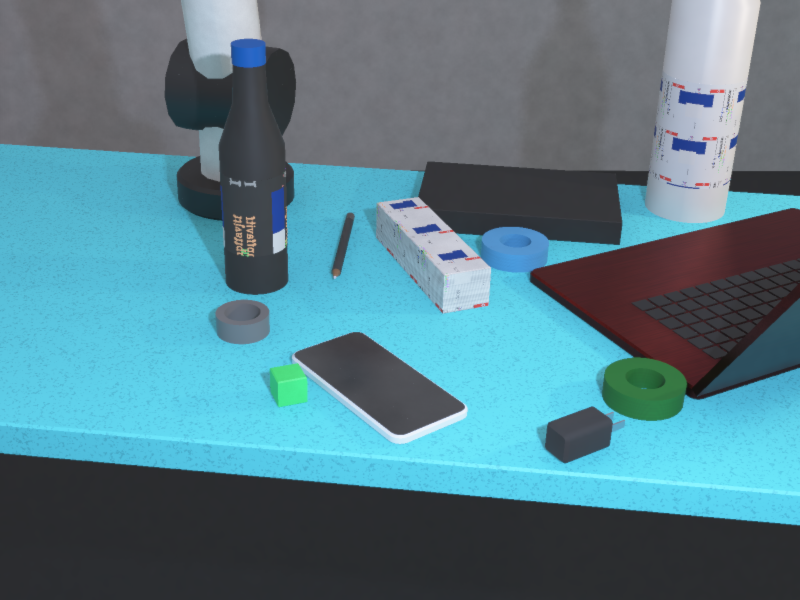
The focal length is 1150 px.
### Guess how far the charger at (580,434) is from the lens. Measure in cm. Round it. Answer in a sentence.
The distance between the lens and the charger at (580,434) is 85 centimetres.

### Checking: how far is the box at (525,201) from my camera right now in cm? Round it. Answer in a sentence.
The camera's distance to the box at (525,201) comes out to 122 centimetres.

### Tell me if the surface at (79,244) is beyond 200 centimetres from the camera.
no

### is the block at (288,385) more distant from the lens than the surface at (534,140)
no

### How far away does the surface at (57,268) sit from the point where this was shot in cm? Round it. Answer in a sentence.
The image puts the surface at (57,268) at a depth of 112 centimetres.

